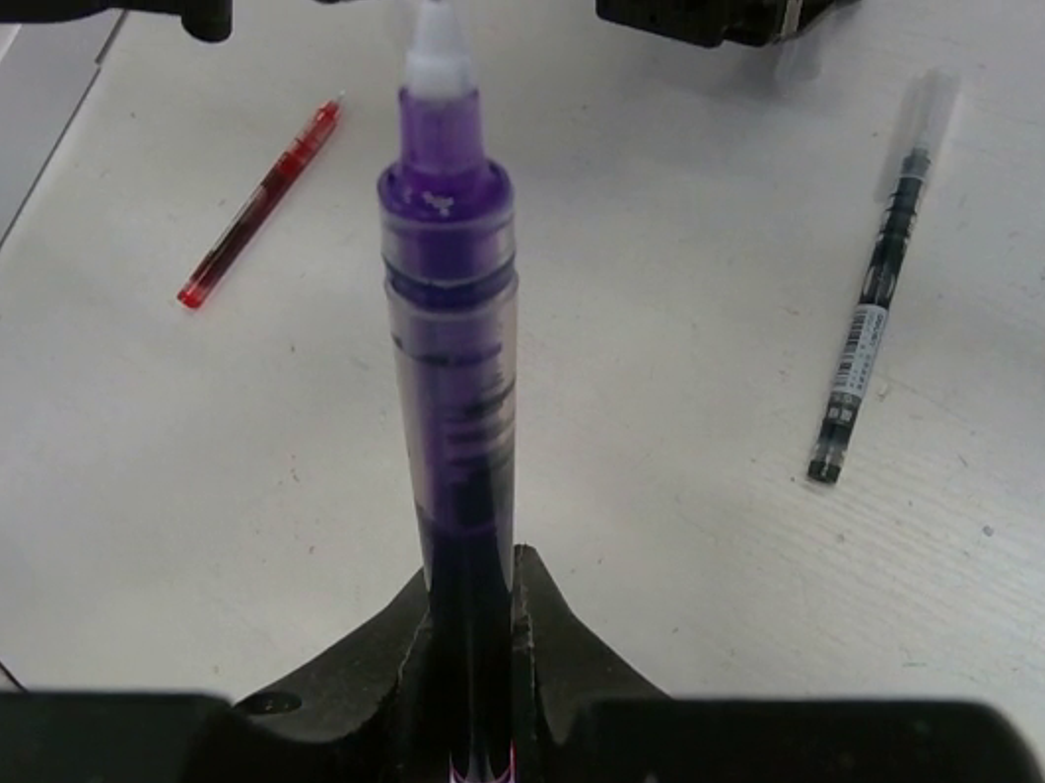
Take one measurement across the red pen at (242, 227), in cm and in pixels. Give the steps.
Physical span ≈ 11.8 cm
Edges: (184, 304), (340, 101)
Apparent span = √((340 - 184)² + (304 - 101)²) = 256 px
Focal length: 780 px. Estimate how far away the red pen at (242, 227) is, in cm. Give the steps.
Depth = focal length × physical span / apparent span = 780 × 11.8 / 256 = 36.0 cm
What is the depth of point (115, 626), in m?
0.345
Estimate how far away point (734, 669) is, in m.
0.247
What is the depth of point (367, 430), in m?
0.316
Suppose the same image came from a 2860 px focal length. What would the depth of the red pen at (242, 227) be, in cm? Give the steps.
Depth = focal length × physical span / apparent span = 2860 × 11.8 / 256 = 131.8 cm
